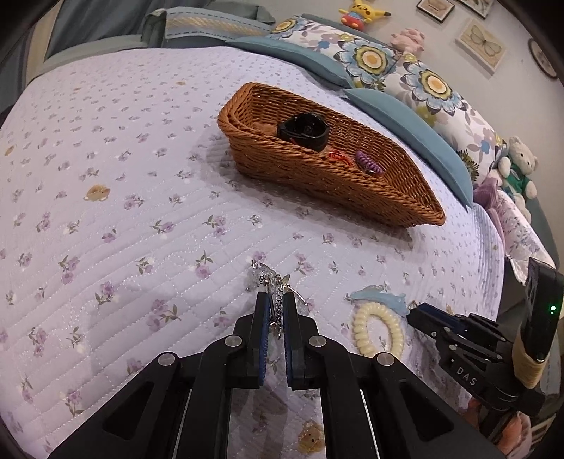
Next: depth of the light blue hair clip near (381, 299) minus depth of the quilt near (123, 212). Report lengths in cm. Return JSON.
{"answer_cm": 5.1}
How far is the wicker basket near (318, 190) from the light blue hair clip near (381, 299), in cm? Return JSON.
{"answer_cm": 12.4}
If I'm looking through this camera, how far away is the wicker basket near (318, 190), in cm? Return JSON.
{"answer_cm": 22.0}
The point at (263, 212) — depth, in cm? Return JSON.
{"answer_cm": 18.5}
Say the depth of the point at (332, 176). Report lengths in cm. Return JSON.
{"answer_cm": 17.3}
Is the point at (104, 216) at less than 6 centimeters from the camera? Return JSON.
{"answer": false}
